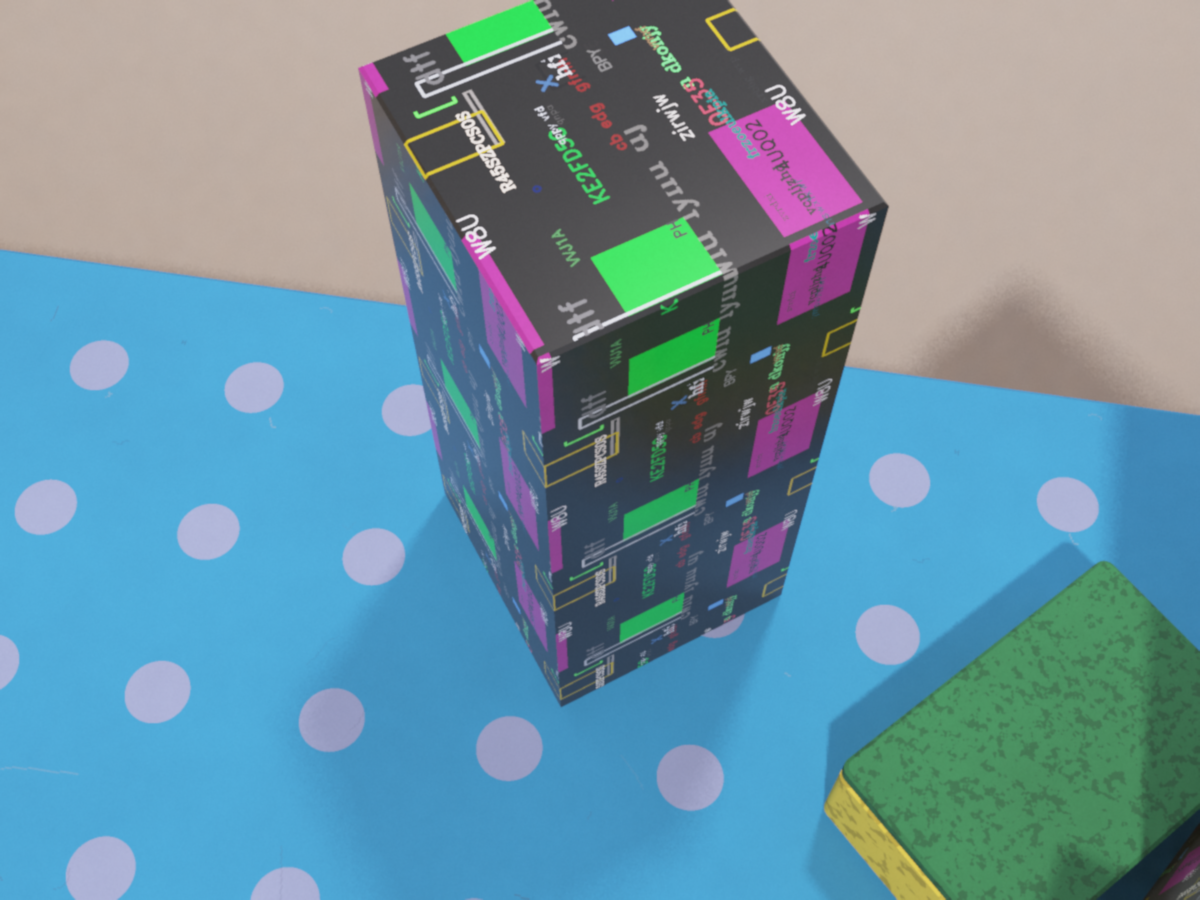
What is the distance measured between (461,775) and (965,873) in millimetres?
134

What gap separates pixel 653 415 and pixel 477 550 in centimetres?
15.1

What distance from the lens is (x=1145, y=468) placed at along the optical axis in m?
0.45

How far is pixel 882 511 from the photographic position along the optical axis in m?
0.44

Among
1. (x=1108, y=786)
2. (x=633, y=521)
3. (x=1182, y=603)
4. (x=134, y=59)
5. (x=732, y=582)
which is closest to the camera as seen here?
(x=633, y=521)

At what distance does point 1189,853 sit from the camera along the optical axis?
1.227ft

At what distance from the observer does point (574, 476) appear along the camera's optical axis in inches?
11.63

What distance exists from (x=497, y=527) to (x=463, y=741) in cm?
7.0

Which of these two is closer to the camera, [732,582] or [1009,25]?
[732,582]

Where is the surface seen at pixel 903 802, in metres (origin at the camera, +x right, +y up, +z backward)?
(0.073, -0.085, -0.360)

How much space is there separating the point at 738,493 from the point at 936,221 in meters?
0.60

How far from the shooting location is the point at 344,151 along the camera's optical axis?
3.083 feet

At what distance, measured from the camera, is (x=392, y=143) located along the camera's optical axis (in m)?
0.28

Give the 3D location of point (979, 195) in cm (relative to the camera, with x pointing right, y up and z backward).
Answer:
(22.3, 15.0, -87.8)

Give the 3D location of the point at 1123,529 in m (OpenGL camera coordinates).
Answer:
(0.154, -0.023, -0.438)

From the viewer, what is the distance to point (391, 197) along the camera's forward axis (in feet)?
1.02

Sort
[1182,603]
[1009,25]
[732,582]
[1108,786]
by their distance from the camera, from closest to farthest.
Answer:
[1108,786] < [732,582] < [1182,603] < [1009,25]

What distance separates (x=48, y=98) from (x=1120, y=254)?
672 millimetres

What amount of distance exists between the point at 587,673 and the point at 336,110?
593 millimetres

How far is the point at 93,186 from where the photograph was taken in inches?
40.11

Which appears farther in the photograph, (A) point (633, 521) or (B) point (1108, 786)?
(B) point (1108, 786)

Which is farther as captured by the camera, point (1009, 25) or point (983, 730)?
point (1009, 25)

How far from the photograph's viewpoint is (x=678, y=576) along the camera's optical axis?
1.221 ft
